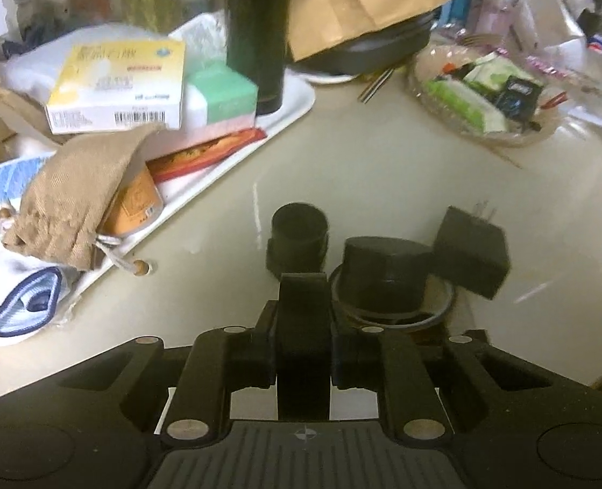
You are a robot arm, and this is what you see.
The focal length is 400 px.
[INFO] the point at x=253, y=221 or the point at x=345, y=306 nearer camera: point at x=345, y=306
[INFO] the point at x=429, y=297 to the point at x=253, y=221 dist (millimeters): 155
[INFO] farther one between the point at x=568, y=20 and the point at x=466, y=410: point at x=568, y=20
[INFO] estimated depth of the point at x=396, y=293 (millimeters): 240
